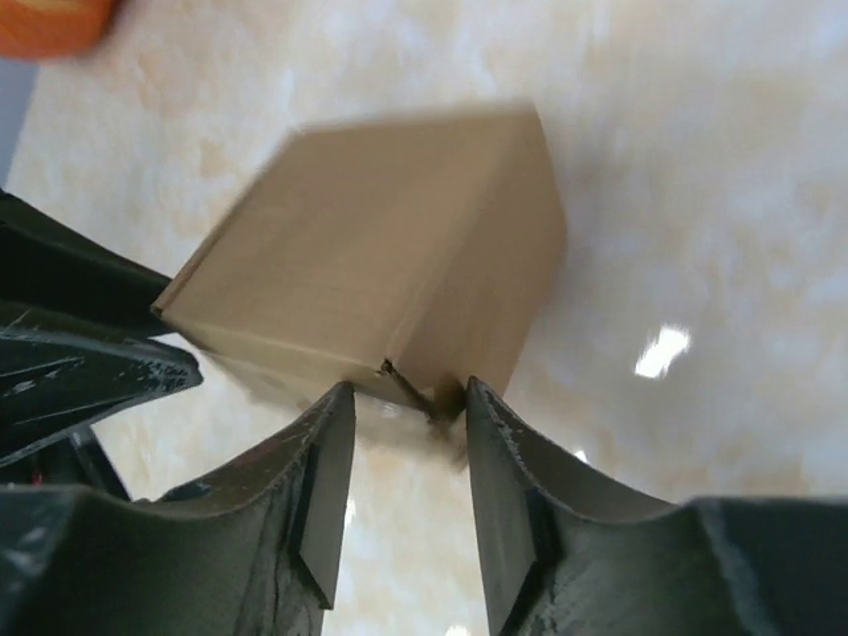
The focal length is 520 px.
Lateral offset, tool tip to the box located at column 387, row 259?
left by 6 millimeters
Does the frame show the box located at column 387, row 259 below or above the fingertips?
above
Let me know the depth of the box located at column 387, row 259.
145 millimeters
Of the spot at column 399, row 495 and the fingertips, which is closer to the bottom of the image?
the spot at column 399, row 495
